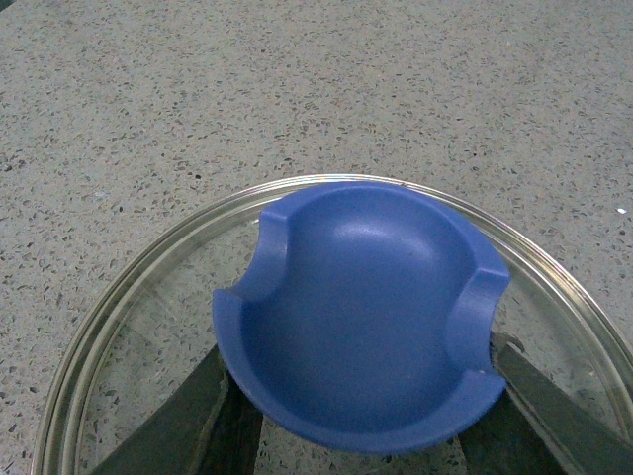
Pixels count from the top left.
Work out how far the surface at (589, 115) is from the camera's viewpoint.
20.9 cm.
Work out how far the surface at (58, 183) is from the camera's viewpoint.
16.8 cm.
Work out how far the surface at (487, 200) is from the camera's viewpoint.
17.1 cm.
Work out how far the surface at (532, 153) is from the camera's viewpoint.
19.0 cm.
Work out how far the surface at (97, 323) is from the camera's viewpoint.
12.8 cm.
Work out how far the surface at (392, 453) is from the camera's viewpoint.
6.5 cm.
